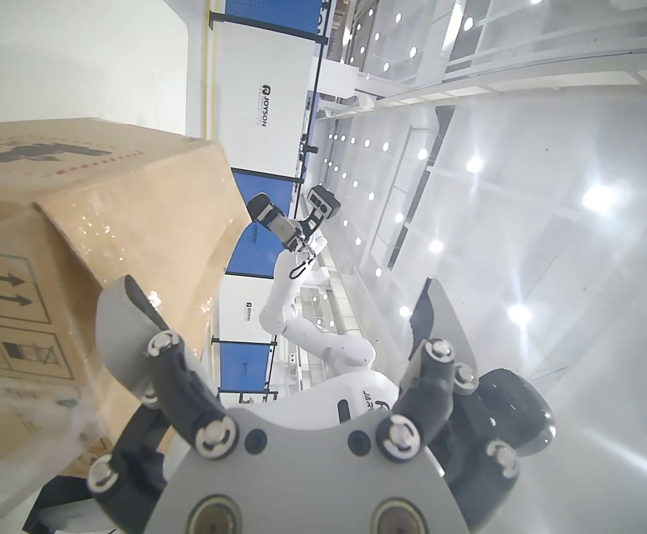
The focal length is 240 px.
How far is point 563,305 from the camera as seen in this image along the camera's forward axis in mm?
3501

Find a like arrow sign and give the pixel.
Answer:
[19,289]

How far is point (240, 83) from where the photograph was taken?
236.8cm

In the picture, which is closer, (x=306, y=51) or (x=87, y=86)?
(x=87, y=86)

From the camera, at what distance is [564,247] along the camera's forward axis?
11.568 ft

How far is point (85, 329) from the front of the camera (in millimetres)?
103

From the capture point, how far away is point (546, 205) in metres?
3.660

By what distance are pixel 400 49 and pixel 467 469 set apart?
7608 millimetres

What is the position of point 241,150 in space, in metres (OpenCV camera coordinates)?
(-0.762, -1.362, 2.692)

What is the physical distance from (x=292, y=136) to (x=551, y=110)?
432.2 centimetres

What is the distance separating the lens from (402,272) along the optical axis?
18.191 ft

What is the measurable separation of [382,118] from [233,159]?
16.919 ft

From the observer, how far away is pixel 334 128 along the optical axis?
22.410ft

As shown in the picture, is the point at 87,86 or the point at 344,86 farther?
the point at 344,86

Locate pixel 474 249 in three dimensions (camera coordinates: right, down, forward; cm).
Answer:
(317.8, -42.1, 455.6)

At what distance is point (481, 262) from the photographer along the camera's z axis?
447.1 cm

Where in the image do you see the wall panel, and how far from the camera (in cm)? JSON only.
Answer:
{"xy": [263, 102], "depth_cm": 247.5}

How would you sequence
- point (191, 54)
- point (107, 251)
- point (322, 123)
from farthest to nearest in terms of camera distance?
1. point (322, 123)
2. point (191, 54)
3. point (107, 251)

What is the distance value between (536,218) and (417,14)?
5048mm
